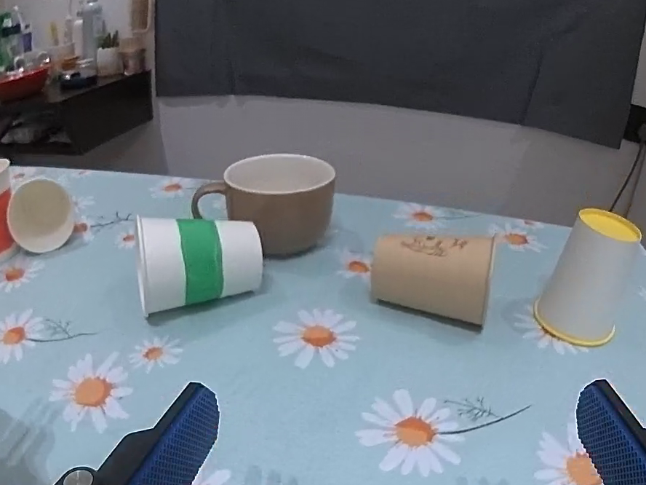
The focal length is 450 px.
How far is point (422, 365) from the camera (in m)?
0.295
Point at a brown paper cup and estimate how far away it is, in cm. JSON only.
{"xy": [433, 277], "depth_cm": 31.1}
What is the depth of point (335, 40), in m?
0.892
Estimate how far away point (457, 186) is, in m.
1.039
